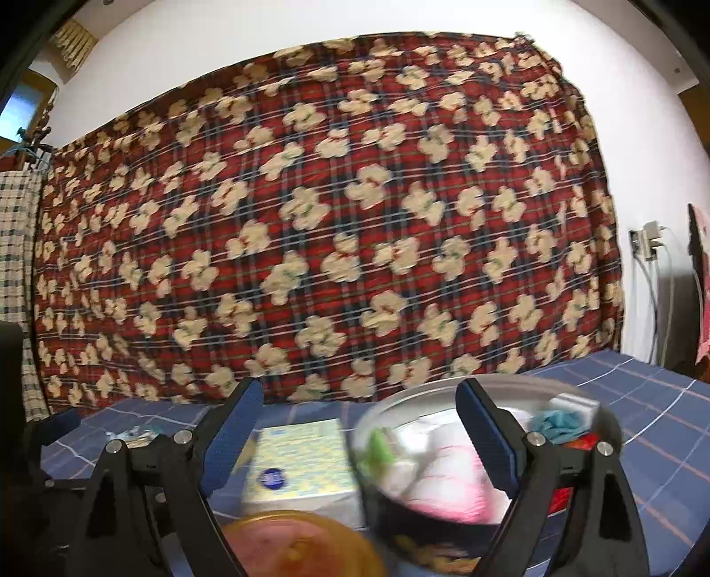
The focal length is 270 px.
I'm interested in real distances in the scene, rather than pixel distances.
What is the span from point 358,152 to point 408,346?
341 mm

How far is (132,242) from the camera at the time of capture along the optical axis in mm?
401

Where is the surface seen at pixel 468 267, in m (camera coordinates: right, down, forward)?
(0.195, -0.067, 0.450)

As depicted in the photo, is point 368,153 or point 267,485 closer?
point 267,485

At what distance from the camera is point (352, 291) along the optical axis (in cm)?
43.2

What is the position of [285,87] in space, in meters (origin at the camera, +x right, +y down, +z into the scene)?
(-0.141, -0.428, 0.392)

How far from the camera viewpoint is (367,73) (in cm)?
40.5

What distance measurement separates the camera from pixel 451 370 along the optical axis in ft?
1.54

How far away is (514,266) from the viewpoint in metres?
0.45

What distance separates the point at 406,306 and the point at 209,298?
0.33 meters

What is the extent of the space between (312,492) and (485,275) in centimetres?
43.5

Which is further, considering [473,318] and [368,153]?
[473,318]

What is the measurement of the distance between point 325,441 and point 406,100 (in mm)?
570

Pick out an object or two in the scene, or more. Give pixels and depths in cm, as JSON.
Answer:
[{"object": "teal cloth", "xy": [560, 421], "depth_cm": 20.0}]

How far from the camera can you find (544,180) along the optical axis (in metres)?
0.43

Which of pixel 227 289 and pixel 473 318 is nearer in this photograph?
pixel 227 289

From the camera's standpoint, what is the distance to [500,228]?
448 millimetres

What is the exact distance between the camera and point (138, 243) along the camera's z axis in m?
0.40
